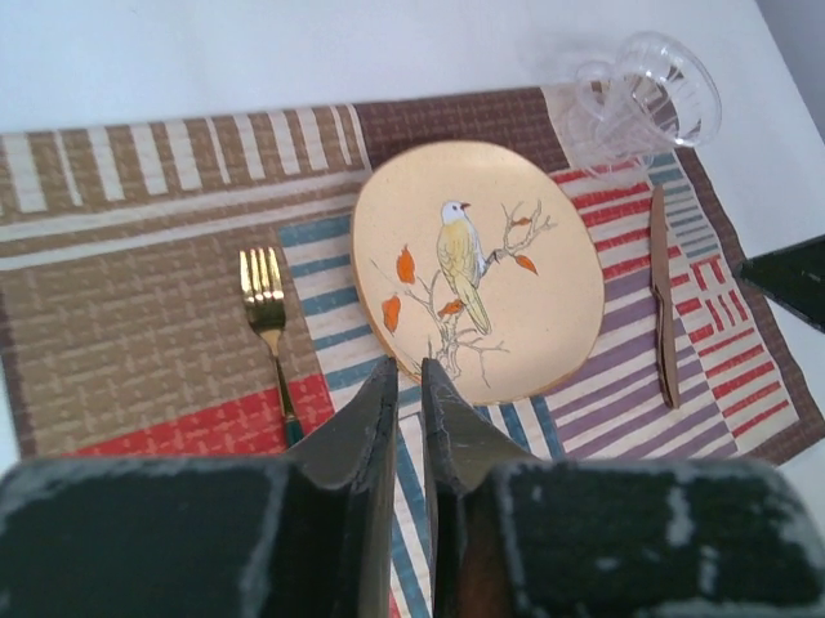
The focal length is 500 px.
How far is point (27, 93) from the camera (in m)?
0.309
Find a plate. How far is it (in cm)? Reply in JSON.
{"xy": [480, 280], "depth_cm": 37.5}
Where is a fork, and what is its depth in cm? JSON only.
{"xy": [262, 289], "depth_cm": 32.1}
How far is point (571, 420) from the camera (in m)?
0.378
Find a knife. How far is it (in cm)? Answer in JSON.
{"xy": [660, 260], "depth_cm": 45.2}
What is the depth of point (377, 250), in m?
0.346
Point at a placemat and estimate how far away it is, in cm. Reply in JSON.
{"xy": [133, 354], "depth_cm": 29.0}
